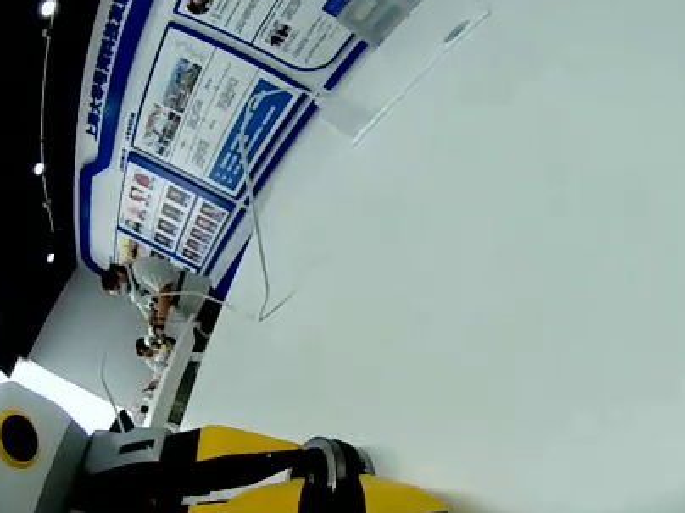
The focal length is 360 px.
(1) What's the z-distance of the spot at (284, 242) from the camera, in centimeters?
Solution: 49.2cm
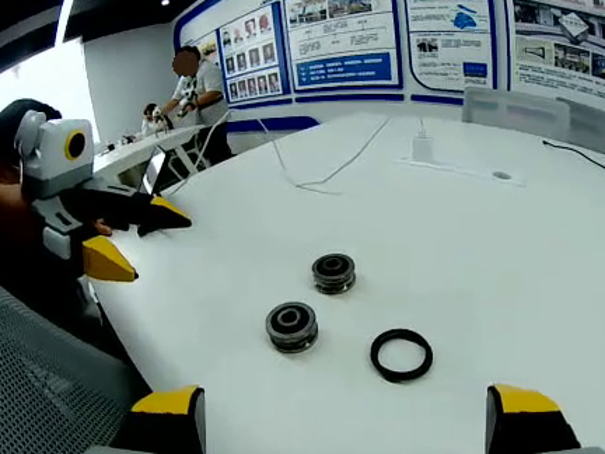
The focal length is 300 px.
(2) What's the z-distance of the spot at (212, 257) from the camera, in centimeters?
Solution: 36.9cm
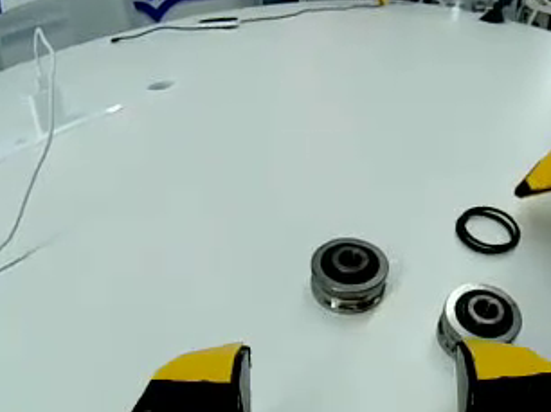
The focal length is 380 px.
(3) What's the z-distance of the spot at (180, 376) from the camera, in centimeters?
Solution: 9.3cm
